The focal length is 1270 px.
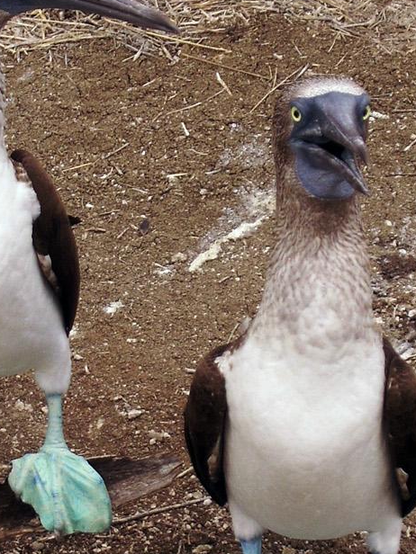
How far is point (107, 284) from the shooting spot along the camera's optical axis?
17.3 feet

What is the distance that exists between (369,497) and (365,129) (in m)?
0.96

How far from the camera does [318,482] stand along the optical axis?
3.15 meters

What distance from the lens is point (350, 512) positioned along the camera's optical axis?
3296 mm

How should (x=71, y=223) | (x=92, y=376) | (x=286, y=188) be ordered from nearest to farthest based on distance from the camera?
(x=286, y=188) → (x=71, y=223) → (x=92, y=376)

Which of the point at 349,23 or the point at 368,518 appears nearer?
the point at 368,518

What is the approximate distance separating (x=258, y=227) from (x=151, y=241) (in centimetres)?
46

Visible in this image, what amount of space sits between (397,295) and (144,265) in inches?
41.5

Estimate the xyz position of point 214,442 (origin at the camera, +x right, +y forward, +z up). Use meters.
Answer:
(0.02, 3.35, -0.43)

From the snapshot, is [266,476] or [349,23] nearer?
[266,476]

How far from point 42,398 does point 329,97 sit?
7.56 ft

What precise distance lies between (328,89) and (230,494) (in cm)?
119

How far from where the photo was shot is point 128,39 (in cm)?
643

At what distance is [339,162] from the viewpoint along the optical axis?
2.91 metres

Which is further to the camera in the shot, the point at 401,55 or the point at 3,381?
the point at 401,55

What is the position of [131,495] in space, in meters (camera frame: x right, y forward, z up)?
(-0.24, 4.10, -0.70)

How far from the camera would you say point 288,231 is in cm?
313

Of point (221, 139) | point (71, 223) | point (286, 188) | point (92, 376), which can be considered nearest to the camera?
point (286, 188)

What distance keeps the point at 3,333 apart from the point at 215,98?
105 inches

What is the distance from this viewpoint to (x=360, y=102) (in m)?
2.92

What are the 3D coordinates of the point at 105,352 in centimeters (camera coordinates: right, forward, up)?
(-40, 496, -30)

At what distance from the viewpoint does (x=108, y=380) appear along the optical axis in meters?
4.84

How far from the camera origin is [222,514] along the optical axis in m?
4.22
